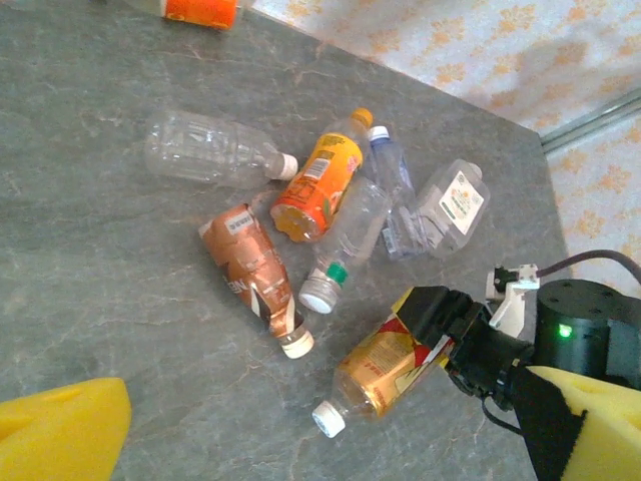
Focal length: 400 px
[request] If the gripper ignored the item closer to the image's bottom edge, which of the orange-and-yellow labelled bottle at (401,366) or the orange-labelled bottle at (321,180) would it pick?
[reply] the orange-labelled bottle
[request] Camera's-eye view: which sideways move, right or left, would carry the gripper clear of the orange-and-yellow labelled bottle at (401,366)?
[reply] left
